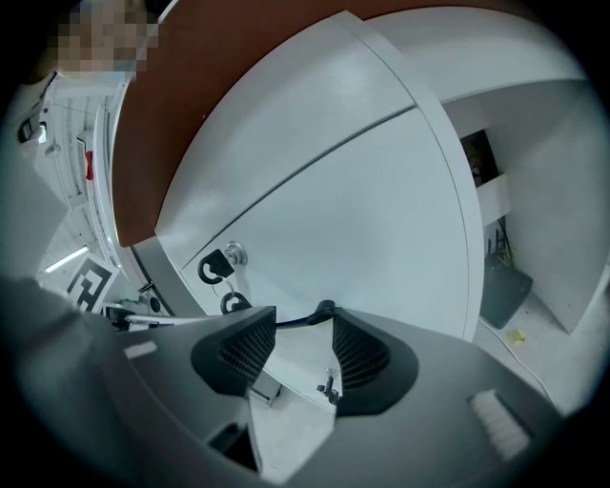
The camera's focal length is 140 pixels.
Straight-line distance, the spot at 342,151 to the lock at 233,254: 10.4 cm.
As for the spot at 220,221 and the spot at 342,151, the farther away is the spot at 220,221.
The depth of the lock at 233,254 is 10.9 cm.
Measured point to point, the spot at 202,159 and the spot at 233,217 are 5.4 cm apart.
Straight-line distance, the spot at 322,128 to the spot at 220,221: 9.9 cm.
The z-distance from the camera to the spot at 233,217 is 10.3 cm.
